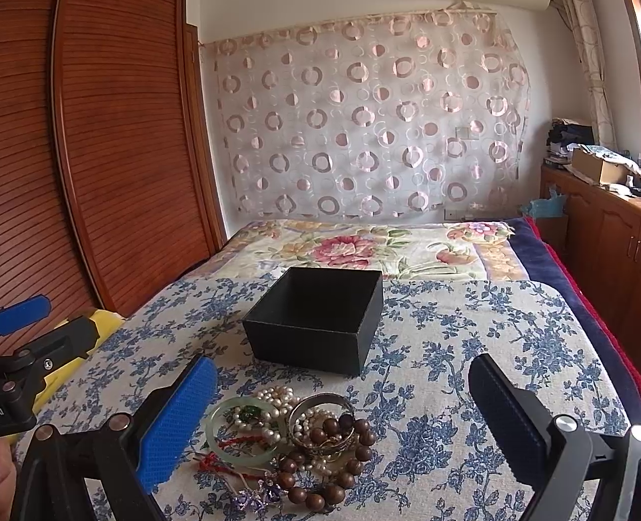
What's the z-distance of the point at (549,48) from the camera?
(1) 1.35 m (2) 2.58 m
1
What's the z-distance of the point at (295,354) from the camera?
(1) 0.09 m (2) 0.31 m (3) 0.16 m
2
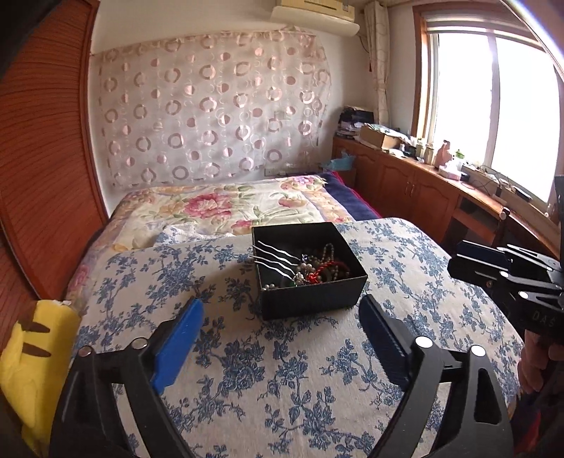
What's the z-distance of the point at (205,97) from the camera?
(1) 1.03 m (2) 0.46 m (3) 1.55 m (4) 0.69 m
3
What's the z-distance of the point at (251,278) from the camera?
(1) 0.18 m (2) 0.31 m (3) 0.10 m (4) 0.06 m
2
